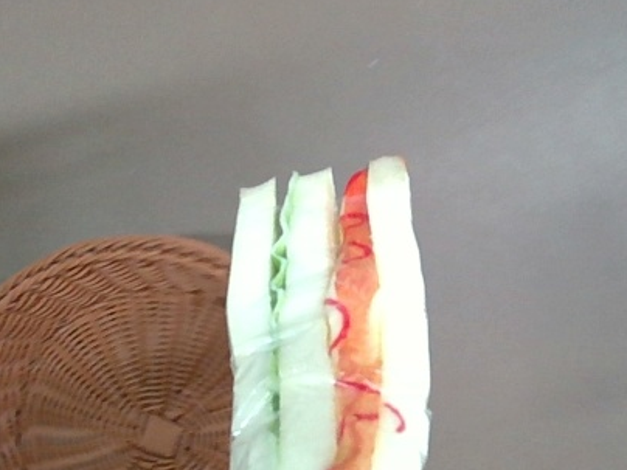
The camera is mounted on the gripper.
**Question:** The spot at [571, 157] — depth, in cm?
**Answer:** 44

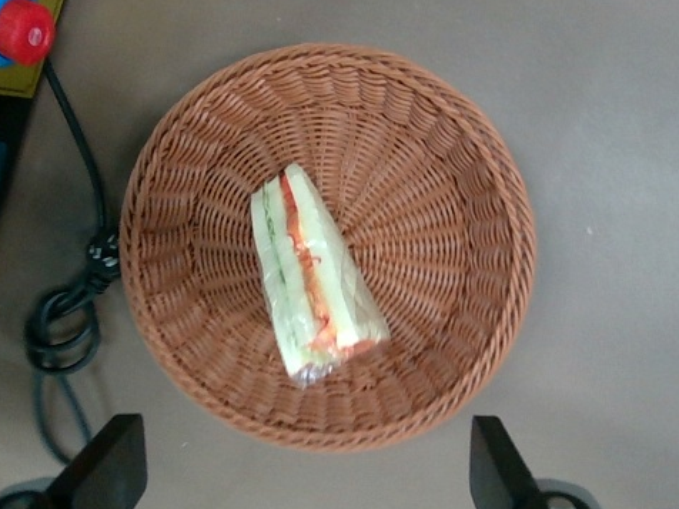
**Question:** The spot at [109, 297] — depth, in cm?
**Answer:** 47

